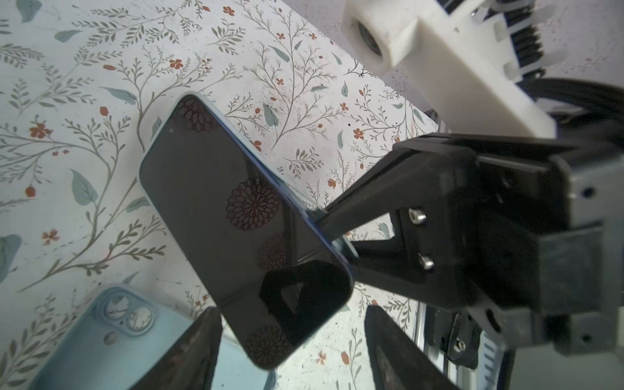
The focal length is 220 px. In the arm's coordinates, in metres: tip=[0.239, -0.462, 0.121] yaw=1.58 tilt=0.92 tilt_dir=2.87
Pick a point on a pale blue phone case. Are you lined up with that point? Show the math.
Pale blue phone case: at (124, 332)
Going straight down, the gripper lands at: (275, 315)
Gap right in the image ~ -0.088 m
Gap up in the image ~ -0.013 m
Image right, in the arm's axes = (cos(yaw), sin(yaw)) = (cos(1.58), sin(1.58)) = (-0.009, 1.000)
Image up, in the arm's axes = (-sin(yaw), cos(yaw)) = (-1.000, -0.009)
Move = gap right * image right + gap up * image up = -0.088 * (-0.009, 1.000) + (-0.013) * (-1.000, -0.009) = (0.014, -0.088) m
New position = tip + move = (0.239, -0.462) + (0.014, -0.088) = (0.253, -0.550) m
Length of the move = sqrt(0.014**2 + (-0.088)**2) = 0.089 m
Lined up (within 0.02 m)? 0.089 >= 0.02, so no
